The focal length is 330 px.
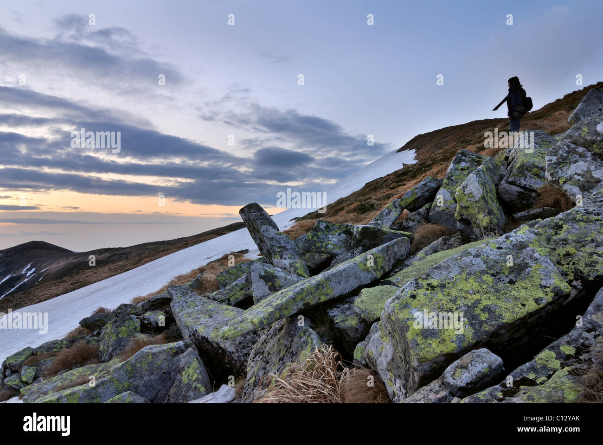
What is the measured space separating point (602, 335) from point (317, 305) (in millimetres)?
4217

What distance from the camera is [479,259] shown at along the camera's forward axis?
172 inches

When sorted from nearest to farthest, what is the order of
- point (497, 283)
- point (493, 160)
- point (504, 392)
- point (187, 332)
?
1. point (504, 392)
2. point (497, 283)
3. point (187, 332)
4. point (493, 160)

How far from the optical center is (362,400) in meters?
4.24

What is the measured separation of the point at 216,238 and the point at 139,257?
3074cm

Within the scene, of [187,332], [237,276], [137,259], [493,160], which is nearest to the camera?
[187,332]

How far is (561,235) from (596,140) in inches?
180

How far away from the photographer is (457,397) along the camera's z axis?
321 cm

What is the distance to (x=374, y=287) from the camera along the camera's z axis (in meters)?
6.98

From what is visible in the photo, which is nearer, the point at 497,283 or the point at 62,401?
the point at 497,283

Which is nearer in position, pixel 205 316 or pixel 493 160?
pixel 205 316

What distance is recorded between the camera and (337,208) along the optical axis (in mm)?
39156

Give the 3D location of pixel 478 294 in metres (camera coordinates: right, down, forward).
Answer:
(2.16, 0.87, 4.03)

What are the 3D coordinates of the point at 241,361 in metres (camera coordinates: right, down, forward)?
(-1.29, 2.99, 7.08)

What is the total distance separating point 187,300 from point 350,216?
19.4m

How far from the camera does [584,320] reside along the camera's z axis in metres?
3.42

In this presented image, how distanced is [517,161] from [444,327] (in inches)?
315

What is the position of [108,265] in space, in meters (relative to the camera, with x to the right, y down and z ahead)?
(-40.73, 9.14, 69.56)

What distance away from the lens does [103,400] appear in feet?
22.8

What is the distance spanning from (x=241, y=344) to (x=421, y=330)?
4.70 metres

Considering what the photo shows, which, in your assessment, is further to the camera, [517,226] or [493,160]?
[493,160]

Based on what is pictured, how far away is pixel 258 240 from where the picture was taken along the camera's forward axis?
44.8ft

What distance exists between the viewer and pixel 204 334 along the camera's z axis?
309 inches
